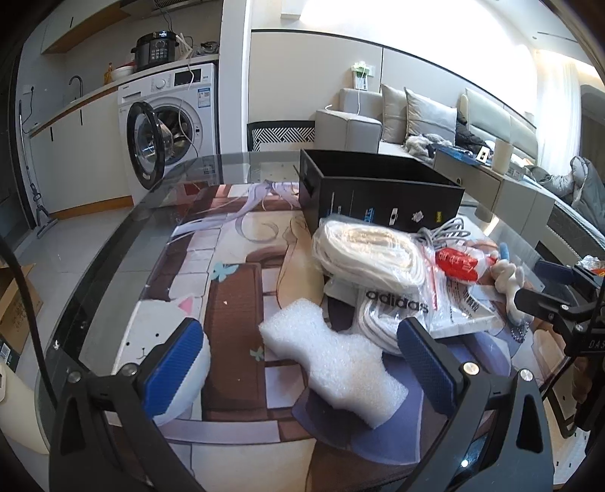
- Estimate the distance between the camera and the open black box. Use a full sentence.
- In camera coordinates, the open black box has a depth of 20.3 centimetres.
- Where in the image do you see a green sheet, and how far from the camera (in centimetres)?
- I don't see a green sheet.
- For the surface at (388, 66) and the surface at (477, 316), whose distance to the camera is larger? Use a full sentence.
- Between the surface at (388, 66) and the surface at (477, 316), the greater distance from the camera belongs to the surface at (388, 66).
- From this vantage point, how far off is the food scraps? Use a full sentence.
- I don't see the food scraps anywhere in the frame.
